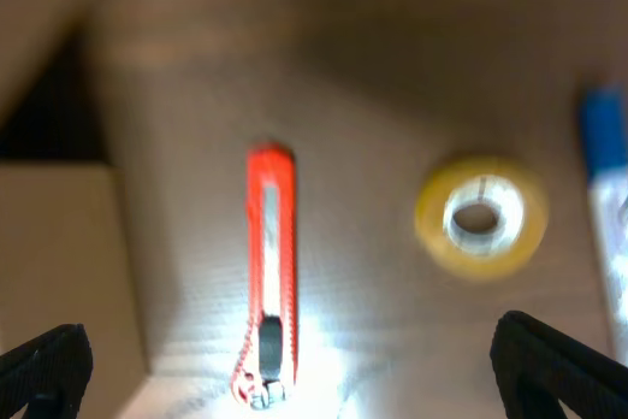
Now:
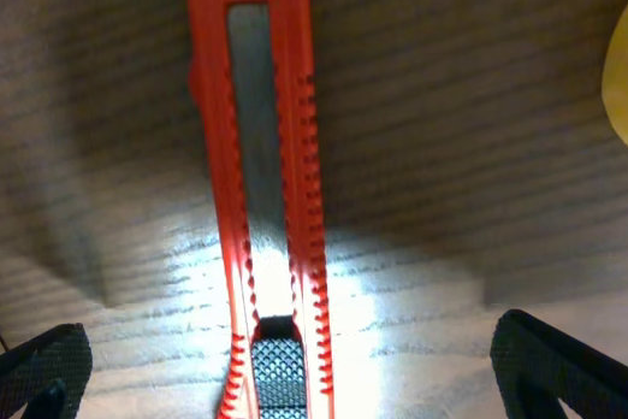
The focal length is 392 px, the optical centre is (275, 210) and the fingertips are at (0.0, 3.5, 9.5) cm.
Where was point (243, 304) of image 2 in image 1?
[257, 306]
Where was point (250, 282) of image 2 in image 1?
[261, 298]
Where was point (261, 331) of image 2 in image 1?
[263, 321]
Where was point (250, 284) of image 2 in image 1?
[260, 299]
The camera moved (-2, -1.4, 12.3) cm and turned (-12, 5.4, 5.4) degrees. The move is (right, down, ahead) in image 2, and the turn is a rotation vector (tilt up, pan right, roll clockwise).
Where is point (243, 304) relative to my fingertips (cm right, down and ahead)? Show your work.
In image 1: (257, 306)
Lens distortion: small
Without the rotation = (257, 306) rotated by (12, -5.4, -5.4) degrees = (226, 225)
Shift in y = 225 − 304 = -79 px
Pixels from centre = 225 − 210 = 15 px
Depth = (focal length × move down − pixels from centre × move ahead) / shift = (392 × (-1.4) − 15 × 12.3) / (-79) = (-548.8 − 184.5) / (-79) = -733.3 / (-79) = 9.3 cm
Right of the camera = (x − centre x) × depth / focal length = (243 − 275) × 9.3 / 392 = -0.8 cm
Down from the camera = (y − centre y) × depth / focal length = (304 − 210) × 9.3 / 392 = 2.2 cm
From the fingertips = (right, down, depth) − fingertips = (-0.8, 2.2, 9.3) − (0.0, 3.5, 9.5) = (-0.8, -1.3, -0.2) cm
Between the fingers? maybe
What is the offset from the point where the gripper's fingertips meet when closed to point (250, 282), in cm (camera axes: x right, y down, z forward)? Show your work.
In image 1: (261, 298)
Lens distortion: small
Without the rotation = (261, 298) rotated by (12, -5.4, -5.4) degrees = (229, 217)
Shift in y = 217 − 282 = -65 px
Pixels from centre = 217 − 210 = 7 px
Depth = (focal length × move down − pixels from centre × move ahead) / shift = (392 × (-1.4) − 7 × 12.3) / (-65) = (-548.8 − 86.1) / (-65) = -634.9 / (-65) = 9.8 cm
Right of the camera = (x − centre x) × depth / focal length = (250 − 275) × 9.8 / 392 = -0.6 cm
Down from the camera = (y − centre y) × depth / focal length = (282 − 210) × 9.8 / 392 = 1.8 cm
From the fingertips = (right, down, depth) − fingertips = (-0.6, 1.8, 9.8) − (0.0, 3.5, 9.5) = (-0.6, -1.7, 0.3) cm
Between the fingers? maybe
